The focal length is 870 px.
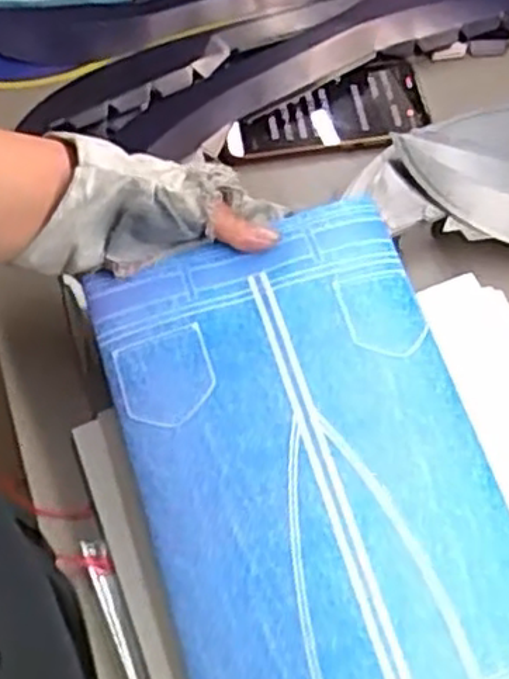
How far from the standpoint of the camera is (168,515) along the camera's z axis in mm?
483

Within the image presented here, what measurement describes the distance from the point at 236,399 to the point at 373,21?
36.7cm

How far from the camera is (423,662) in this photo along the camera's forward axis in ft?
1.471

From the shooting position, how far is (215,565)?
470 mm

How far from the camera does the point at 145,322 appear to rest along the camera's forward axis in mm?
513

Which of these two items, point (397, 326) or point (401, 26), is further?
point (401, 26)

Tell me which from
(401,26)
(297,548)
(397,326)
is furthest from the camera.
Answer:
(401,26)

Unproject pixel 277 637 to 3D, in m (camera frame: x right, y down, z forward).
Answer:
(0.012, 0.144, 0.451)

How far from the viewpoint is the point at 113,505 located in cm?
53.9

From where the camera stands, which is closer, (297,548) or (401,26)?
(297,548)

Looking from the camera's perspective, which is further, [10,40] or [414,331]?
[10,40]

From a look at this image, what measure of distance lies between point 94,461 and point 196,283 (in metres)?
0.127

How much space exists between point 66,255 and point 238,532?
18.2 centimetres

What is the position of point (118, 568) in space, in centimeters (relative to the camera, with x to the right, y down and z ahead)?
(-7.9, 13.1, 53.4)

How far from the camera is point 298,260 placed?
1.720 feet

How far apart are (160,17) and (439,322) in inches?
13.78

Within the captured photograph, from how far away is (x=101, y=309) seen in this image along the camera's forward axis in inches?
20.43

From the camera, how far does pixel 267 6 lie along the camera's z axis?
72.1 cm

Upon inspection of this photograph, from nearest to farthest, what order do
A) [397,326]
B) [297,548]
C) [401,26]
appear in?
1. [297,548]
2. [397,326]
3. [401,26]

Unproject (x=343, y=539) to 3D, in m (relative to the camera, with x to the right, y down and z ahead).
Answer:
(0.046, 0.100, 0.461)

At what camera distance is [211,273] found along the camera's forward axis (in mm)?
528

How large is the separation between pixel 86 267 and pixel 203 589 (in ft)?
0.623

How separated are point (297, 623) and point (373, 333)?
16.2 centimetres
